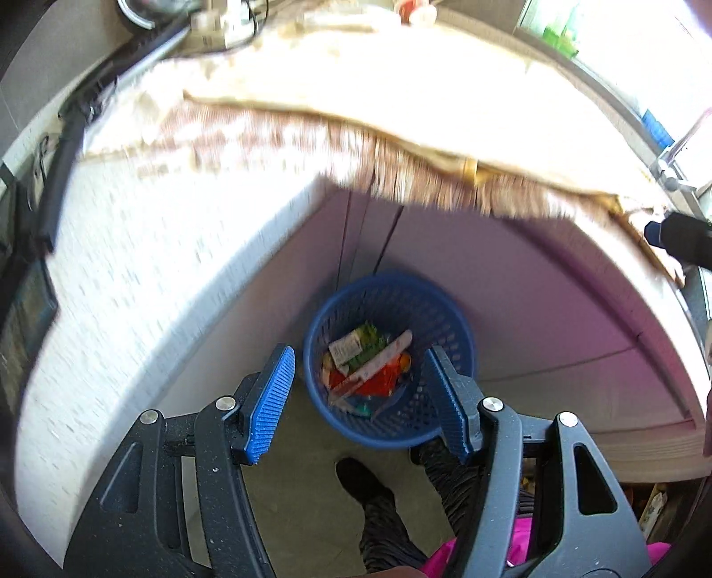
Depth reading at the floor located at (302, 489)? 69.7 centimeters, roughly.
Is there a blue basket in view? Yes
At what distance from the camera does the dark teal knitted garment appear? I can't find the dark teal knitted garment in this picture.
Under 10 centimeters from the camera, the spot at pixel (317, 161)? No
